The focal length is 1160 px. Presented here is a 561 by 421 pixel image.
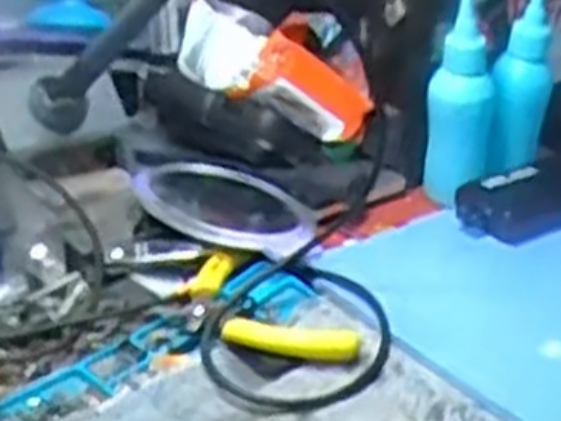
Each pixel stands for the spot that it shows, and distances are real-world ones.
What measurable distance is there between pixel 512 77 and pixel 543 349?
0.186 m

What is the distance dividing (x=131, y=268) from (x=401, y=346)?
136 millimetres

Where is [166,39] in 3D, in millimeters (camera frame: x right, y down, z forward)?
(-67, -102, 712)

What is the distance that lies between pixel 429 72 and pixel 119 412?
0.870 feet

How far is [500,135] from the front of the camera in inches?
25.01

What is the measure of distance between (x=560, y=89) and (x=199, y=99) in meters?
0.237

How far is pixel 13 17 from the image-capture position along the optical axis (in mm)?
705

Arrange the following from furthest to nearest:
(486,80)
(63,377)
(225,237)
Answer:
(486,80), (225,237), (63,377)

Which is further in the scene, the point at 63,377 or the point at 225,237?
the point at 225,237

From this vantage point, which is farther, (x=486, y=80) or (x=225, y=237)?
(x=486, y=80)

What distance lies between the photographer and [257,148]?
63.6 cm

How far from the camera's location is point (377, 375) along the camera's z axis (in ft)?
1.633

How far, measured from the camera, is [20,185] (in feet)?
1.934

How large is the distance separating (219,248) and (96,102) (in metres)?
0.124

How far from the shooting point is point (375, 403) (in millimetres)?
483

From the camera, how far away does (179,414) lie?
474 mm

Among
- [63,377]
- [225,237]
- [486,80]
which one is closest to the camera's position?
[63,377]

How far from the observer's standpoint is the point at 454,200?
641 millimetres

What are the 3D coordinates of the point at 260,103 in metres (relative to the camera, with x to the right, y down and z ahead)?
(-0.010, -0.058, 0.642)

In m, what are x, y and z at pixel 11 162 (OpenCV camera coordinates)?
(-0.135, -0.024, 0.607)

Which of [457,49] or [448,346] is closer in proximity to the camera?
[448,346]

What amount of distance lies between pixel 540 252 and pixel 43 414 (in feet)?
0.880

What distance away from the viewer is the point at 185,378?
0.489 metres
